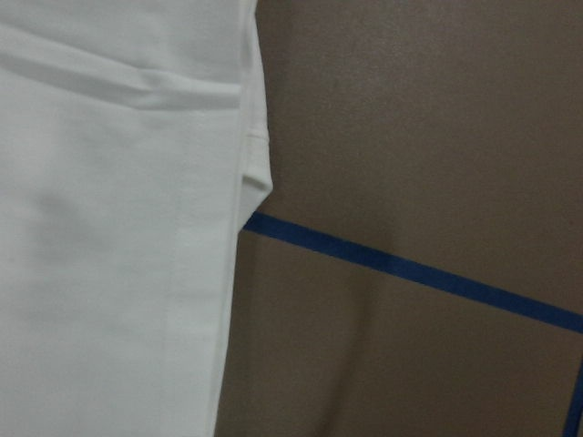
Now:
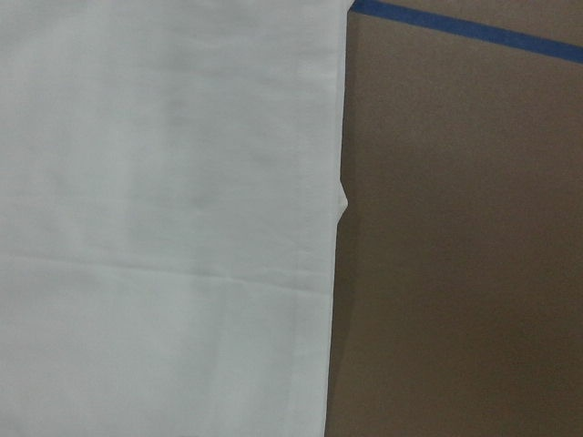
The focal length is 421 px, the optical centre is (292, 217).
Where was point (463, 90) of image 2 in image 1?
[374, 346]
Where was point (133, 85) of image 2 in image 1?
out of view
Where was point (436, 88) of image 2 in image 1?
[343, 344]
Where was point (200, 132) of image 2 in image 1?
[8, 409]
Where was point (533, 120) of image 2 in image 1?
[451, 383]
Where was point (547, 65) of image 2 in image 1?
[471, 315]
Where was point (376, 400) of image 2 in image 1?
out of view
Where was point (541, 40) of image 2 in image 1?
[467, 285]
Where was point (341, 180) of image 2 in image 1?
out of view
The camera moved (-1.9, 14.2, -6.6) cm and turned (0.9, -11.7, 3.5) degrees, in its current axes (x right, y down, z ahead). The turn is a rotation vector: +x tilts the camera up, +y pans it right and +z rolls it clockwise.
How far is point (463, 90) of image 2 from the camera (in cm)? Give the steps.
Same point in image 1: (374, 346)
Lens distortion: small
Without the rotation = (374, 346) rotated by (-0.9, 11.7, -3.5) degrees = (478, 354)
Parallax in y = 354 - 90 = 264 px
Pixels from centre = 354 - 217 = 137 px
Depth = (focal length · move down - pixels from centre · move ahead) / parallax = (421 · 14.2 - 137 · (-6.6)) / 264 = (5978.2 - (-904.2)) / 264 = 6882.4 / 264 = 26.1 cm
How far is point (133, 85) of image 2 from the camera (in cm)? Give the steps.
Same point in image 1: out of view, so can't triangulate
Estimated depth ≈ 26.4 cm
